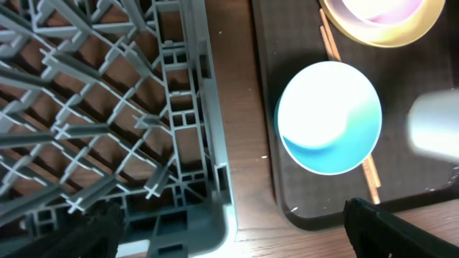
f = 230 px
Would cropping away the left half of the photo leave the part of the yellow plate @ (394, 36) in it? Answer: yes
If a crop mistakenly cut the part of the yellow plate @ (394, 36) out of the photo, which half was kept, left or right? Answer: left
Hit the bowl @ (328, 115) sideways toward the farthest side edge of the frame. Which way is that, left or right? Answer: left
